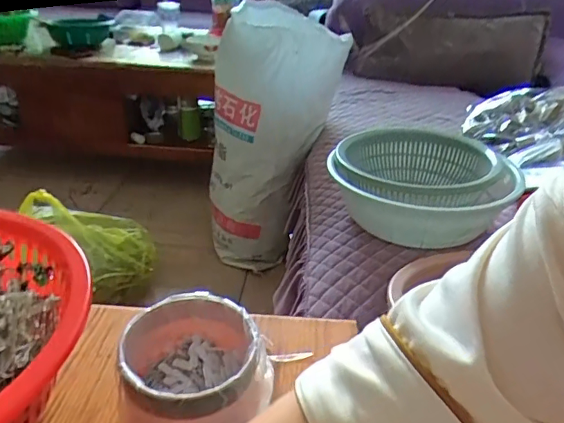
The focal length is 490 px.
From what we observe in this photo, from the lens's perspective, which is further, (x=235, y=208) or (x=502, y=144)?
(x=235, y=208)

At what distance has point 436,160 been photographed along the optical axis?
3.287 ft

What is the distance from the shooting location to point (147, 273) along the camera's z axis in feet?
4.353

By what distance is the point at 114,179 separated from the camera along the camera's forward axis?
1865 millimetres

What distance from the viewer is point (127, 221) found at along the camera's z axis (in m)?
1.326

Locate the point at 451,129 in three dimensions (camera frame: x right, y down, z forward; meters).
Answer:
(0.439, -0.213, 1.282)

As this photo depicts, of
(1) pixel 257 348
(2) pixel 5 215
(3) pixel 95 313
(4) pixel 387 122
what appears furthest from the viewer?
(4) pixel 387 122

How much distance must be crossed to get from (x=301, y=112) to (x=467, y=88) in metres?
0.585

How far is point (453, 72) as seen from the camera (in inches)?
57.49

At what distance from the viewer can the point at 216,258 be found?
150.8 cm

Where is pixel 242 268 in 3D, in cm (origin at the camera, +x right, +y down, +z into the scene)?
(-12.0, 17.2, 149.0)

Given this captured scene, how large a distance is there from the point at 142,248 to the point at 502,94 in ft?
3.255

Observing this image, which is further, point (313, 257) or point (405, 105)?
point (405, 105)

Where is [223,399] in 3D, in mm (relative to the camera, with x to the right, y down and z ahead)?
(-45, 144, 377)

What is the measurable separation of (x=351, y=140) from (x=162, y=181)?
1138 mm

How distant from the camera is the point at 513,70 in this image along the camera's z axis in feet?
4.864

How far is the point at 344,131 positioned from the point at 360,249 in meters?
0.546

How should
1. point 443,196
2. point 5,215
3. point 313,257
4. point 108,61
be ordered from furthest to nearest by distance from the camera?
point 108,61 → point 313,257 → point 443,196 → point 5,215

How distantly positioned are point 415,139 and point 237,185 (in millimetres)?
547

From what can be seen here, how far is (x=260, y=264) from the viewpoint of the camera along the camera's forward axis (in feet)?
4.926

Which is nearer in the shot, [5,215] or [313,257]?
[5,215]

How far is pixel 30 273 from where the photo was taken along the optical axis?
0.477 meters

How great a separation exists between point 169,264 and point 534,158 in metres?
0.996
